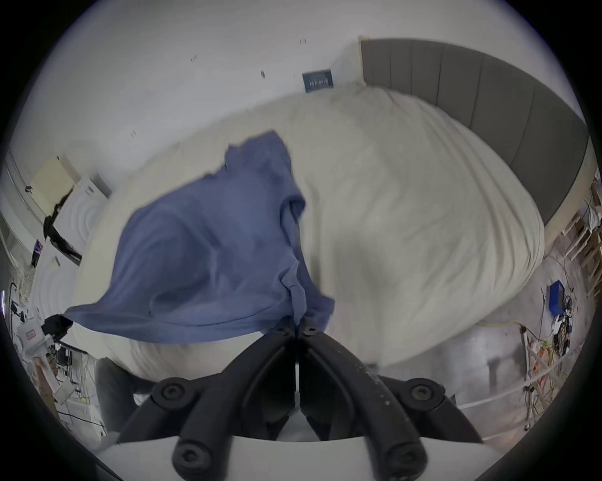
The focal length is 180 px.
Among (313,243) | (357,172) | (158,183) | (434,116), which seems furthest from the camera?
(158,183)

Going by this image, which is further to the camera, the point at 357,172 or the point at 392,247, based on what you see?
the point at 357,172

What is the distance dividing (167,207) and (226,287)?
31.8 centimetres

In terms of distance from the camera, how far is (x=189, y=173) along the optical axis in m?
0.488

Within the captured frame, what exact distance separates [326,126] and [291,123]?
5.26 inches

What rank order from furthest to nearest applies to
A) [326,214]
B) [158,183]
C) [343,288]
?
[158,183]
[326,214]
[343,288]

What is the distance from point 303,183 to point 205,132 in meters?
0.840

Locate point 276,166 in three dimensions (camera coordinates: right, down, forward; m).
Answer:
(-0.054, -0.161, 0.357)

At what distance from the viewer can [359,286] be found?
21.8 centimetres

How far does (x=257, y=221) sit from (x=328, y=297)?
0.564 feet

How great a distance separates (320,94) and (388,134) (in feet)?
1.883

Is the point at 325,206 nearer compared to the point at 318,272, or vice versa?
the point at 318,272

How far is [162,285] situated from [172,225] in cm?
14.8

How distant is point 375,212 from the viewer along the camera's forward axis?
26.8cm

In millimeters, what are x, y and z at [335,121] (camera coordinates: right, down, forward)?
(101, -353, 444)

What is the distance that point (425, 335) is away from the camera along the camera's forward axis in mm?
170

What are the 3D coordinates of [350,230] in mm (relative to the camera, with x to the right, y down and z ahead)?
(75, -17, 262)

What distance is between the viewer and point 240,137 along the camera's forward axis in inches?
21.31

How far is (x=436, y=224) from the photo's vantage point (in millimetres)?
231

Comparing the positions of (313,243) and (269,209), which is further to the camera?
(269,209)

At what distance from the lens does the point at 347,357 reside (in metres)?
0.063

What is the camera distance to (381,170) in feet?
1.013

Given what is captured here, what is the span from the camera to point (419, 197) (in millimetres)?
262
